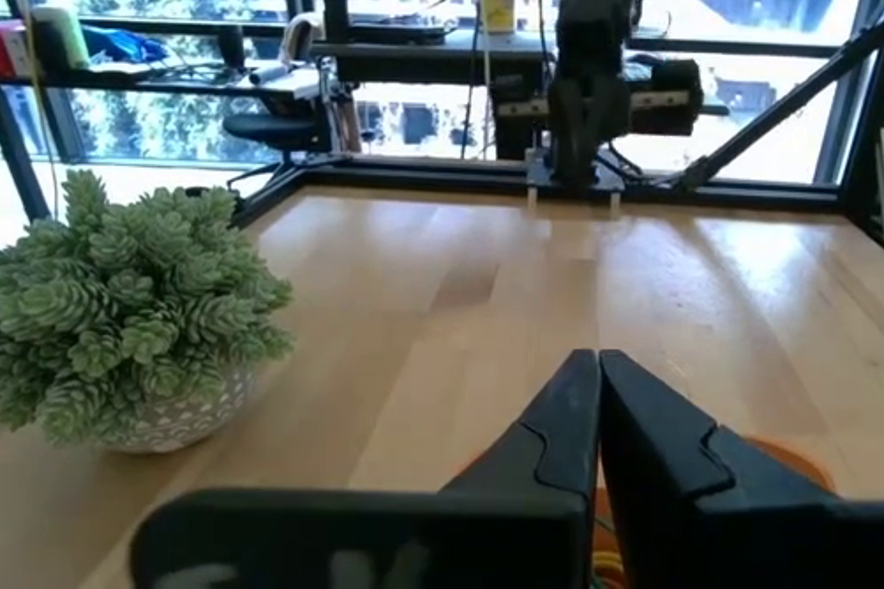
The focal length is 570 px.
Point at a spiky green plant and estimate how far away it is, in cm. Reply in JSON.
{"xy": [113, 314], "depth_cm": 25.4}
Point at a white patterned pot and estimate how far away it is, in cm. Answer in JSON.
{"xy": [180, 420], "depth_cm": 29.7}
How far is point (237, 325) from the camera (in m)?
0.276
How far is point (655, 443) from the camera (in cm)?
7.0
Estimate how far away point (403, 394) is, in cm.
37.5
